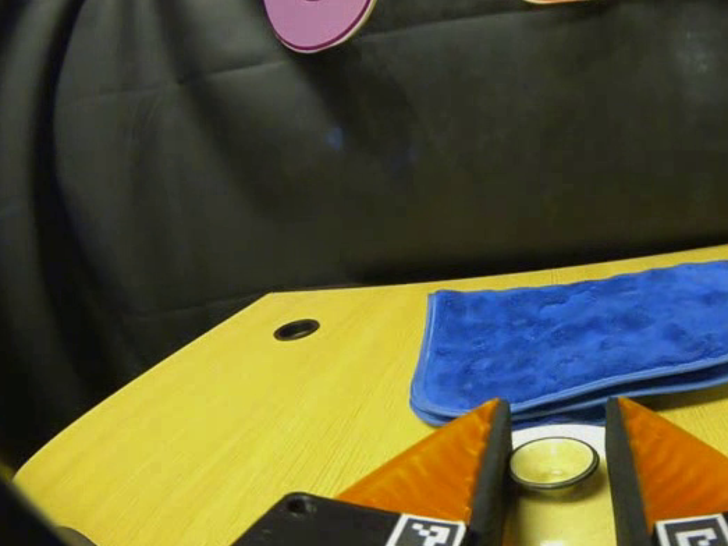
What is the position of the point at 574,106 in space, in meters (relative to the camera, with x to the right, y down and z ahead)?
(0.211, -0.201, 0.398)

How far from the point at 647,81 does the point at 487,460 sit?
452 mm

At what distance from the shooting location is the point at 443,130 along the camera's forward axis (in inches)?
18.35

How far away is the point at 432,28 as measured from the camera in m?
0.419

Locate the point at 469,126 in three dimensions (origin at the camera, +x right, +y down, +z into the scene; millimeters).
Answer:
(109, -182, 452)

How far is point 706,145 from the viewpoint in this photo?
0.354m

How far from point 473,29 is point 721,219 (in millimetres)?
384

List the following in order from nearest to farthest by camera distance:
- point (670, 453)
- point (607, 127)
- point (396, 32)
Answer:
point (670, 453) → point (607, 127) → point (396, 32)

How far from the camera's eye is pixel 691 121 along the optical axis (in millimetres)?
350

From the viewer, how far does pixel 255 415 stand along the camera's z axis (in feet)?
1.069

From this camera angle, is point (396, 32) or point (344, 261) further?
point (344, 261)

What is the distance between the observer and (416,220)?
52.9cm

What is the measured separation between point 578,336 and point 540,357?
3.1 centimetres

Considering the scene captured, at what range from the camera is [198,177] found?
618mm

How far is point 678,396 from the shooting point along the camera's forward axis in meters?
0.200

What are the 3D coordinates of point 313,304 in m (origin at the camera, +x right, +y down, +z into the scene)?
(-0.065, 0.045, 0.565)

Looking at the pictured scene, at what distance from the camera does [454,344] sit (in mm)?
313

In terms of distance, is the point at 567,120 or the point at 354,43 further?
the point at 354,43

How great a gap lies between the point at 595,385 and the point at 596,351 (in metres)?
0.046

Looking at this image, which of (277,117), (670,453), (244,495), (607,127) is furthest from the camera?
(277,117)

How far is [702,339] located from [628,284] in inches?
4.57

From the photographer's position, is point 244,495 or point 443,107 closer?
point 244,495

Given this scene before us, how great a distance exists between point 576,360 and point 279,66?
0.505m
